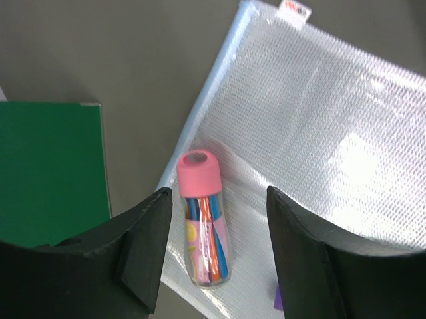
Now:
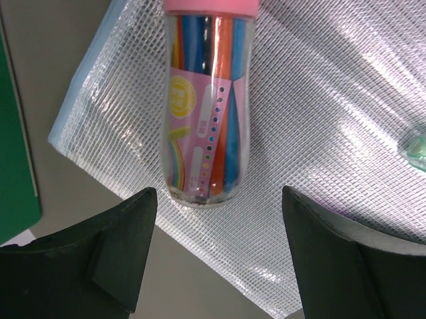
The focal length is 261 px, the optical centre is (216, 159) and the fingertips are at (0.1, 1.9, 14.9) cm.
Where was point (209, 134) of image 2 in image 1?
[204, 249]
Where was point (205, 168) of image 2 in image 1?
[205, 266]
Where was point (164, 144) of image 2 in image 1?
[186, 255]
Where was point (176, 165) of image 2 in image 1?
[192, 265]
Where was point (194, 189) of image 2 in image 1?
[202, 277]
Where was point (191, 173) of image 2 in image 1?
[199, 269]
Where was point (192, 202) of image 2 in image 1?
[202, 285]
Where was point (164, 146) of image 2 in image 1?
[186, 256]
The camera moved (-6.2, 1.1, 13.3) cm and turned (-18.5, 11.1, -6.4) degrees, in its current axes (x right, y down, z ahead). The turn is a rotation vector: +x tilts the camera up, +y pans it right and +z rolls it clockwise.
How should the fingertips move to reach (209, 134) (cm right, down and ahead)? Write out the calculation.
Match in image 1: (204, 249)
Lens distortion: small
Without the rotation = (204, 249) rotated by (18.5, -11.1, 6.4) degrees = (149, 158)
Parallax in x = 149 − 209 = -60 px
Pixels from centre = 149 − 216 = -67 px
Depth = (focal length × move right − pixels from centre × move ahead) / parallax = (261 × (-6.2) − (-67) × 13.3) / (-60) = (-1618.2 − (-891.1)) / (-60) = -727.1 / (-60) = 12.1 cm
Right of the camera = (x − centre x) × depth / focal length = (209 − 216) × 12.1 / 261 = -0.3 cm
Down from the camera = (y − centre y) × depth / focal length = (134 − 159) × 12.1 / 261 = -1.2 cm
From the fingertips = (right, down, depth) − fingertips = (-0.3, -1.2, 12.1) − (0.1, 1.9, 14.9) = (-0.4, -3.1, -2.8) cm
Between the fingers? no
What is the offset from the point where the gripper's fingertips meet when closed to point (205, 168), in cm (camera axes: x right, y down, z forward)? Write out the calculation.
Match in image 1: (205, 266)
Lens distortion: small
Without the rotation = (205, 266) rotated by (18.5, -11.1, 6.4) degrees = (149, 173)
Parallax in x = 149 − 205 = -56 px
Pixels from centre = 149 − 216 = -67 px
Depth = (focal length × move right − pixels from centre × move ahead) / parallax = (261 × (-6.2) − (-67) × 13.3) / (-56) = (-1618.2 − (-891.1)) / (-56) = -727.1 / (-56) = 13.0 cm
Right of the camera = (x − centre x) × depth / focal length = (205 − 216) × 13.0 / 261 = -0.5 cm
Down from the camera = (y − centre y) × depth / focal length = (168 − 159) × 13.0 / 261 = 0.4 cm
From the fingertips = (right, down, depth) − fingertips = (-0.5, 0.4, 13.0) − (0.1, 1.9, 14.9) = (-0.6, -1.5, -1.9) cm
Between the fingers? no
